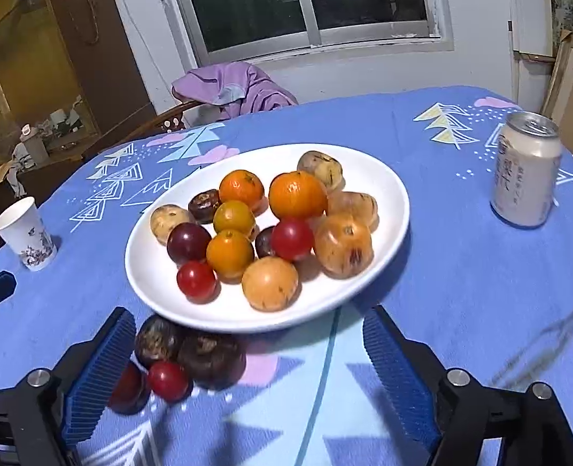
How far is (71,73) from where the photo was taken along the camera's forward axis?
919mm

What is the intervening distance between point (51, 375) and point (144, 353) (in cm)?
15.5

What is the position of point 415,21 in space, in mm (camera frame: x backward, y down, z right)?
(-1120, -889, 578)

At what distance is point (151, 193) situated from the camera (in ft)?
1.425

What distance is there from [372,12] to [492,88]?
2.006 ft

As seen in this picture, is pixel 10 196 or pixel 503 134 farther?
pixel 10 196

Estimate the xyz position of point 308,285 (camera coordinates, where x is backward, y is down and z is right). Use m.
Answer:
(-0.245, 0.040, 0.017)

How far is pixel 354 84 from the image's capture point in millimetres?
1255

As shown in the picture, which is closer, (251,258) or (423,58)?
(251,258)

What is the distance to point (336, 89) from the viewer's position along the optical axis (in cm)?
128.4

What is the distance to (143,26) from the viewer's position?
45.59 inches

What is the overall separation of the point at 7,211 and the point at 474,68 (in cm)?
155.0

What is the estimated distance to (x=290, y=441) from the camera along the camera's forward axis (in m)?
0.163

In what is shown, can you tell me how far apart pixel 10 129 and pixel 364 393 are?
6.445 ft

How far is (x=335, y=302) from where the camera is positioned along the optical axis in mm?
192

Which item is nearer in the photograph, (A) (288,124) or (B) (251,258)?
(B) (251,258)

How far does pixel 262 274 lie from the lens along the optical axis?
0.222 metres

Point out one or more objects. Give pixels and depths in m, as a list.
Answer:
- paper cup [27, 240]: 0.322 m
- brown fruit [211, 360]: 0.189 m
- dark plum [129, 387]: 0.177 m
- purple cloth [233, 88]: 1.038 m
- white plate [147, 280]: 0.257 m
- small red tomato [169, 379]: 0.184 m
